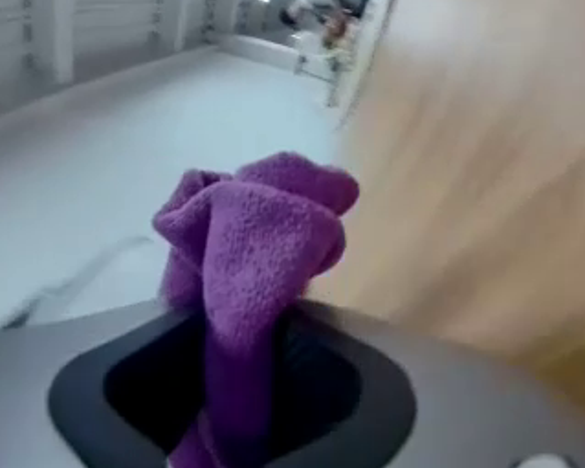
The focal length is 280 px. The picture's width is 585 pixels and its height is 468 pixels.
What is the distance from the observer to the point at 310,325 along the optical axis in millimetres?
86

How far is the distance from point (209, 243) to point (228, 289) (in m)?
0.017

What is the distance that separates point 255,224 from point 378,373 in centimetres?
5.5

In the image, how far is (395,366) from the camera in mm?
72

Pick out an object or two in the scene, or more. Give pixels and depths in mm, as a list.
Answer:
- purple cloth [255,232]: 91 mm

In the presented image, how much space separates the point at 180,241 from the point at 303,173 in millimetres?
52

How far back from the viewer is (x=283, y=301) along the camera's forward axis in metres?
0.094

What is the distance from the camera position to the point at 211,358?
0.095 metres

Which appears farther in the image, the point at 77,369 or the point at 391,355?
the point at 391,355

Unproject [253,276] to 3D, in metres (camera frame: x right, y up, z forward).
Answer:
(-0.012, -0.014, 0.092)

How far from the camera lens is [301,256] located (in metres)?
0.093

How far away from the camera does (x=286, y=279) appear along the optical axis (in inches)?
3.65

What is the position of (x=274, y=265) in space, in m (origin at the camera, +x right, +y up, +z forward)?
(-0.006, -0.010, 0.091)

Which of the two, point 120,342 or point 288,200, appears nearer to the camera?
point 120,342

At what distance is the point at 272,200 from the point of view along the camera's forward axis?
91 mm

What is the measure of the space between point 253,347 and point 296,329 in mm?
18

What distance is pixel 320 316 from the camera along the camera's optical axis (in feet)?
0.301
